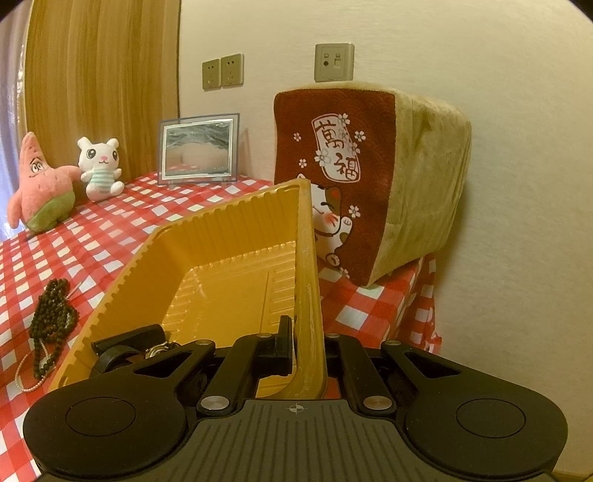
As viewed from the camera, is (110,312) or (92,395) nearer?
(92,395)

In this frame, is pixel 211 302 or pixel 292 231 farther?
pixel 292 231

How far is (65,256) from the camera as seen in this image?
1.239 ft

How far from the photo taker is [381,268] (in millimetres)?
307

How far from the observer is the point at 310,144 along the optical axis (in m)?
0.35

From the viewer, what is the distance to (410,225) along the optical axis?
0.958 feet

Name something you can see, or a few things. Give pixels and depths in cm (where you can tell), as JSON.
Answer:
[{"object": "red lucky-cat cushion", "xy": [356, 178], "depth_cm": 28.9}, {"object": "yellow plastic tray", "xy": [230, 267], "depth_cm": 30.6}, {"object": "dark beaded necklace", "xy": [54, 323]}, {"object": "thin pearl strand", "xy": [32, 371]}, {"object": "pink starfish plush", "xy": [41, 185]}, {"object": "white rabbit plush", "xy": [100, 167], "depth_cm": 55.3}]

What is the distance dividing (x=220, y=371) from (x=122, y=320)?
19.3 cm

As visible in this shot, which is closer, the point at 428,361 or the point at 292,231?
the point at 428,361

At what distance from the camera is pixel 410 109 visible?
0.710ft

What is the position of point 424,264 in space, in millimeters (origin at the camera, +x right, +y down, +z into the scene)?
(232, 15, 462)

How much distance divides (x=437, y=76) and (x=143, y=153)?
809 millimetres

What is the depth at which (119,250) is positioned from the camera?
396mm

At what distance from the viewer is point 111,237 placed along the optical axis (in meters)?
0.43

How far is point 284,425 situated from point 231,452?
0.041ft

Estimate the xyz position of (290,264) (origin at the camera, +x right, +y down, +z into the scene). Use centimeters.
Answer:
(-0.5, 0.8, 26.4)

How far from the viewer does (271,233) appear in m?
0.31

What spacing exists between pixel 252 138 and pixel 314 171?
38.0cm
